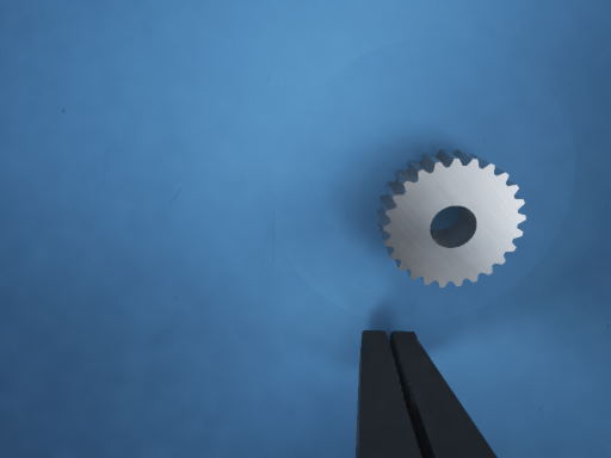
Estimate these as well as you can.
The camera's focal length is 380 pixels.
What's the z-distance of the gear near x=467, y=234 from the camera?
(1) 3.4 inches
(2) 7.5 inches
(1) 3.4 inches
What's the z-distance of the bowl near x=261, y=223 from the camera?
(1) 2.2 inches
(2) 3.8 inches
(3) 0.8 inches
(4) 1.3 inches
(2) 3.8 inches
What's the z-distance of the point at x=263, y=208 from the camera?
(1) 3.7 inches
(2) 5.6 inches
(1) 3.7 inches
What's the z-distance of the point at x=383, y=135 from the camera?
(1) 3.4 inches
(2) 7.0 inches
(1) 3.4 inches
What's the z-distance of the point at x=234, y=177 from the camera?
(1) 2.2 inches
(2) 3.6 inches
(2) 3.6 inches
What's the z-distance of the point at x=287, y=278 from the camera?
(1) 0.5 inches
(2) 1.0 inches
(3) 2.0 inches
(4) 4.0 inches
(4) 4.0 inches
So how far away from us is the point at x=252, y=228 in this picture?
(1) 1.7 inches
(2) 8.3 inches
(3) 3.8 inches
(3) 3.8 inches
